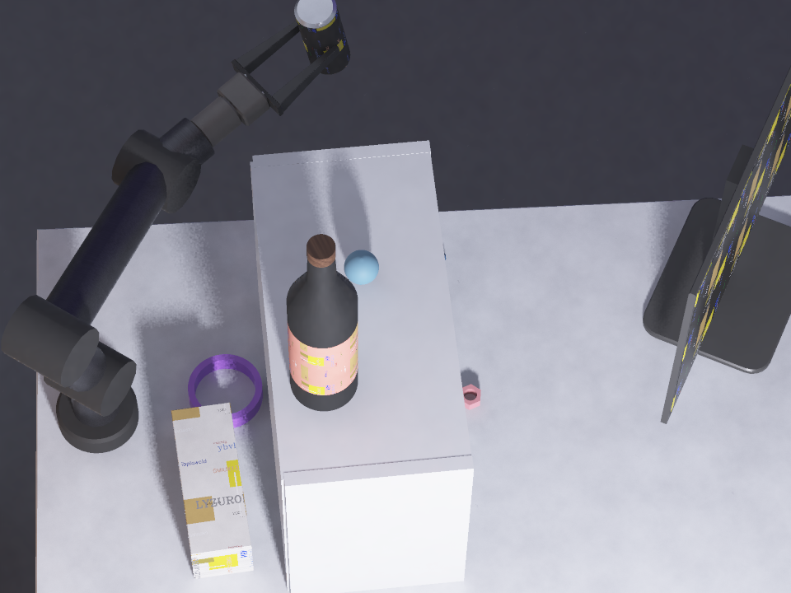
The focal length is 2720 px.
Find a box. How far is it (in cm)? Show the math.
Pixel: (212, 491)
Endpoints: (201, 406), (224, 574)
Size in the image = √((224 - 201)² + (574 - 406)²) = 170 px
True size ≈ 20.5 cm
Distance from the camera = focal length · true size / size in the image = 2720 · 20.5 / 170 = 328.0 cm
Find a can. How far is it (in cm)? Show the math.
Pixel: (322, 32)
Endpoints: (303, 40), (342, 29)
Size in the image = √((342 - 303)² + (40 - 29)²) = 41 px
True size ≈ 5.1 cm
Distance from the camera = focal length · true size / size in the image = 2720 · 5.1 / 41 = 338.3 cm
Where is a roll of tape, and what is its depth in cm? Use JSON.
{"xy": [234, 365], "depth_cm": 338.5}
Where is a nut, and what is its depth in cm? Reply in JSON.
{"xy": [475, 393], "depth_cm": 337.4}
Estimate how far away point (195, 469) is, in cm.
324.7
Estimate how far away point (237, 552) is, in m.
3.21
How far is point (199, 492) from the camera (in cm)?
323.3
